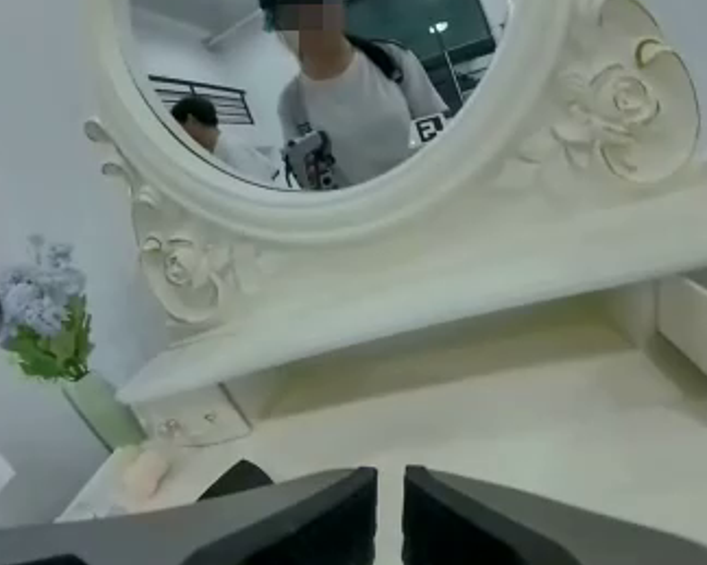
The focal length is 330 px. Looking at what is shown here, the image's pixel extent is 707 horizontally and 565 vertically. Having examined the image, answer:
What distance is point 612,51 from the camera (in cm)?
20.6

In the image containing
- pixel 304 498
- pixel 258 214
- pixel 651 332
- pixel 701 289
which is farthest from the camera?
pixel 258 214

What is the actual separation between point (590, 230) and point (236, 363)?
13.55 inches

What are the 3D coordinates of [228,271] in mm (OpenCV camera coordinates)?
(-154, -14, 398)

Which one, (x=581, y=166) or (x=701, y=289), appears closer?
(x=701, y=289)

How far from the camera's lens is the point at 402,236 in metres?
0.325

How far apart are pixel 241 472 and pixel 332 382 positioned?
0.140m

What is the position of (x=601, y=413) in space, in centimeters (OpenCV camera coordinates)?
(17.0, 8.9, 17.9)

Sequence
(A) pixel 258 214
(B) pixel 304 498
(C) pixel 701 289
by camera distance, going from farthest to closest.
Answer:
(A) pixel 258 214
(C) pixel 701 289
(B) pixel 304 498

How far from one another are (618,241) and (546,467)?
0.578 ft

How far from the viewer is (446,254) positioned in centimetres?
31.7

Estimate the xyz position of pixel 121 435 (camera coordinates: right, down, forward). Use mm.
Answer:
(-326, 202, 385)

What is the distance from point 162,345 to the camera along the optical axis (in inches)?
19.60

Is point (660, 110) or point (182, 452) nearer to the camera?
point (660, 110)

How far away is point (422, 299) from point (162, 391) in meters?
0.291

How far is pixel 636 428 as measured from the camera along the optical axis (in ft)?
0.504

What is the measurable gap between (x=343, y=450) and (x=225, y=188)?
289 mm

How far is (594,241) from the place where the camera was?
224mm

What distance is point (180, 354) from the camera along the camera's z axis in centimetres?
41.8

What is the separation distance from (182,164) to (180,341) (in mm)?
253

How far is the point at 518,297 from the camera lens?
20.3 centimetres

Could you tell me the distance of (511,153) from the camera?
0.270 meters

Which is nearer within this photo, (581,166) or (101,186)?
(581,166)
